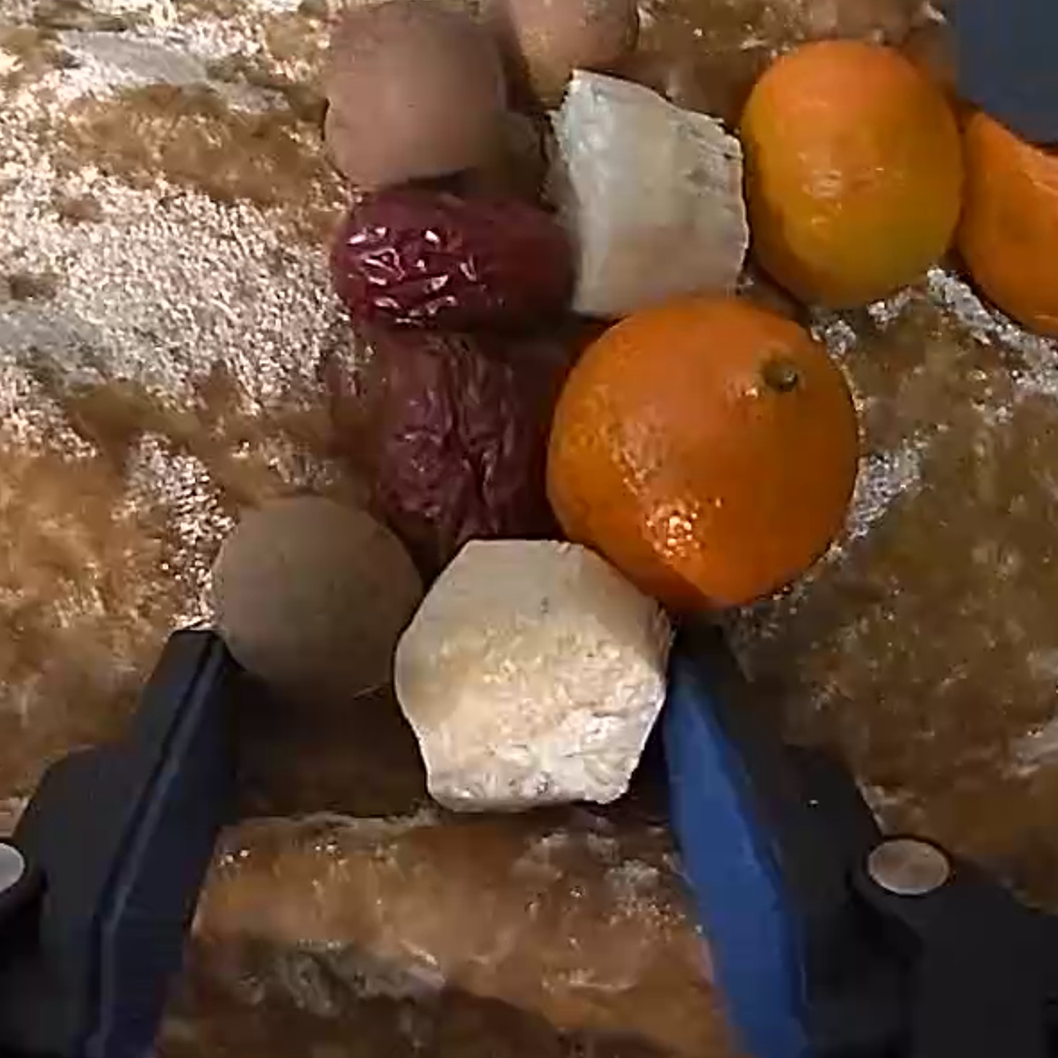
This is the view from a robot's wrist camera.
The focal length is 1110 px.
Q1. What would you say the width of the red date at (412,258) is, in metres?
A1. 0.015 metres.

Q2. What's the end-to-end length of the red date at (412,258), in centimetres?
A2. 2.6 centimetres.

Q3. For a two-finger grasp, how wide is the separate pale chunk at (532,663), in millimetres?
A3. 26 millimetres.

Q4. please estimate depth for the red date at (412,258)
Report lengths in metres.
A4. 0.116 metres.

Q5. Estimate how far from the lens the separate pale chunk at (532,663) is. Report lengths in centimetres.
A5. 10.3 centimetres.

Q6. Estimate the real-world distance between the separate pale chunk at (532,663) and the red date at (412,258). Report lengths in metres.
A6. 0.043 metres.

